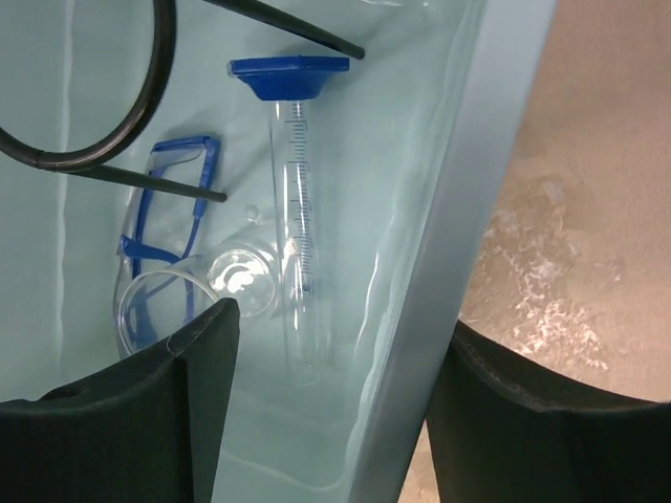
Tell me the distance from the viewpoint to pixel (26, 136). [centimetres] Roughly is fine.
21 cm
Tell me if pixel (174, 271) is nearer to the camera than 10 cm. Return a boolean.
false
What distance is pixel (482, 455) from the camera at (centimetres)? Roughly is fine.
8 cm
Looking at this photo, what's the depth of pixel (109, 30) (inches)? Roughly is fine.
9 in
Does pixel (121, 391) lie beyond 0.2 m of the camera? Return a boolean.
false
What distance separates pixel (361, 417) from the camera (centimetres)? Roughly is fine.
27 cm
